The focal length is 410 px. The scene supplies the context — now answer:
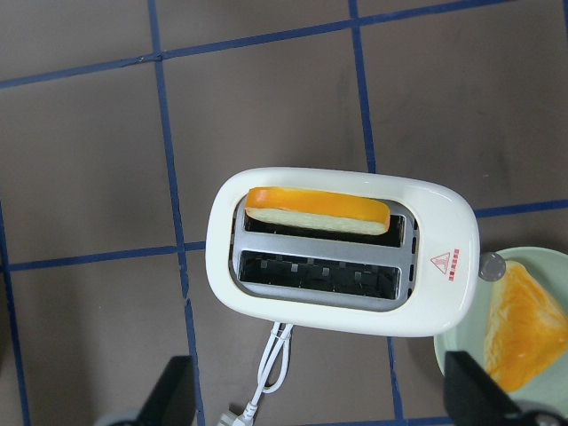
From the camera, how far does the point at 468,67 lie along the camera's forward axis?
0.474 meters

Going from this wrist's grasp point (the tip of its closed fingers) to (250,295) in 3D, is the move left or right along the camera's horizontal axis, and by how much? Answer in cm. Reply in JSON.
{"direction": "left", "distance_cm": 4.2}

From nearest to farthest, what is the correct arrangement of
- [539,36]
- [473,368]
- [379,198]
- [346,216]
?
[473,368] < [346,216] < [379,198] < [539,36]

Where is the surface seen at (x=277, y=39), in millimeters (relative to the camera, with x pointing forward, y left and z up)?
(494, 14, 206)

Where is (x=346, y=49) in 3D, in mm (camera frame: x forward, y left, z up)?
(486, -68, 191)

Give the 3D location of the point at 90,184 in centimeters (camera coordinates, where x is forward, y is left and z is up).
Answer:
(52.2, 25.4, 3.3)

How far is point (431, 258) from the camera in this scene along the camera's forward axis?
0.323 meters

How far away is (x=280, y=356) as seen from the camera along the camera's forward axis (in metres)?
0.504

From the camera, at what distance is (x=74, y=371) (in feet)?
1.756

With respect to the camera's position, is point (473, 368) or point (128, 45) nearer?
point (473, 368)

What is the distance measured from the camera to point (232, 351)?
0.513 m

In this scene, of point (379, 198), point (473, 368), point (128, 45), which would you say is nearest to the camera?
point (473, 368)

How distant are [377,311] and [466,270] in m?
0.076

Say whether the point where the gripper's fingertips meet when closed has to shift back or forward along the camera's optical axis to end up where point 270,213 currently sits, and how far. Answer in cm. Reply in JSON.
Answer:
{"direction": "forward", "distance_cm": 13.4}

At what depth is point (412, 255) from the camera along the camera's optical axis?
32.9 cm

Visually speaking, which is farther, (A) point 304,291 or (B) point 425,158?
(B) point 425,158

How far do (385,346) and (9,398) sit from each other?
0.502 m

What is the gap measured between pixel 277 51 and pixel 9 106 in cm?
35.5

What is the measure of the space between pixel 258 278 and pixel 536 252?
12.48 inches

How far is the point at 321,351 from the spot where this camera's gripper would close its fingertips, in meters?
0.360

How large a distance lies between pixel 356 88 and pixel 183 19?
0.751ft

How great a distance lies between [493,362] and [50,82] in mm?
629

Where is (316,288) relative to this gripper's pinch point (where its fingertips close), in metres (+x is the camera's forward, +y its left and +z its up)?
(0.184, -0.012, -0.006)

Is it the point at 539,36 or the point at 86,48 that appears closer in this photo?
the point at 539,36

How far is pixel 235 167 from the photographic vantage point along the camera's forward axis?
0.504 meters

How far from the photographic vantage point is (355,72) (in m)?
0.486

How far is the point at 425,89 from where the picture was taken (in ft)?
1.572
